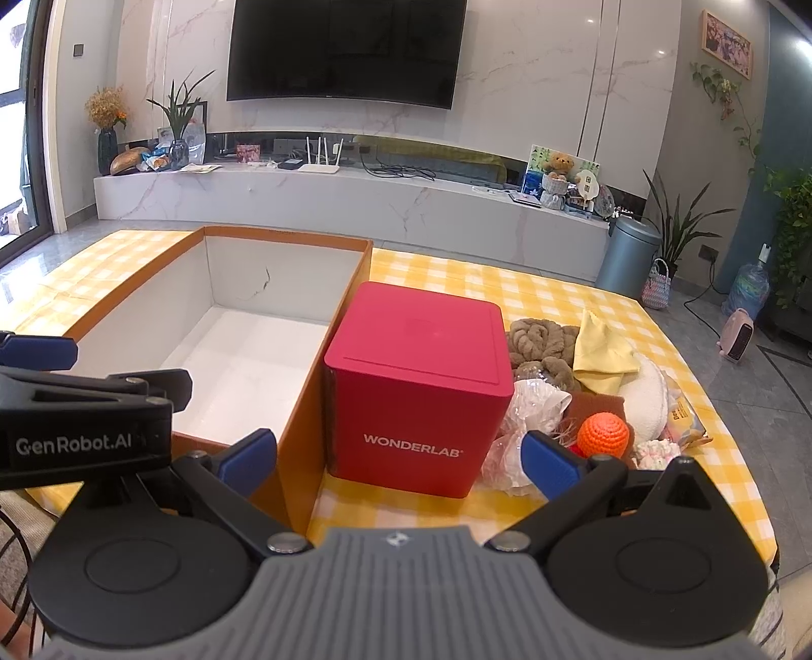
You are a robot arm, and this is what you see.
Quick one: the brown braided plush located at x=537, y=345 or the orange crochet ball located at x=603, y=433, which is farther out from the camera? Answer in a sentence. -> From the camera's viewpoint, the farther of the orange crochet ball located at x=603, y=433 and the brown braided plush located at x=537, y=345 is the brown braided plush.
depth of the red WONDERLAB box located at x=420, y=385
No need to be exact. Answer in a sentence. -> Looking through the camera, the red WONDERLAB box located at x=420, y=385 is about 21cm away.
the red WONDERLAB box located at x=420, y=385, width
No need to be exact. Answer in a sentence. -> A gripper closing on the red WONDERLAB box located at x=420, y=385 needs an opening of about 11cm.
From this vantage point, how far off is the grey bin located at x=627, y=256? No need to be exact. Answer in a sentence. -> Looking through the camera, the grey bin located at x=627, y=256 is about 144cm away.
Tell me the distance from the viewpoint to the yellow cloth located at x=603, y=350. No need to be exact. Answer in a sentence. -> The yellow cloth located at x=603, y=350 lies at roughly 36cm from the camera.
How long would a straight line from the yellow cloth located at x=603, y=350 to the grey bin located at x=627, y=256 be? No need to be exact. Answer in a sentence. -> Measured in 3D, the distance from the yellow cloth located at x=603, y=350 to the grey bin located at x=627, y=256 is 139cm.
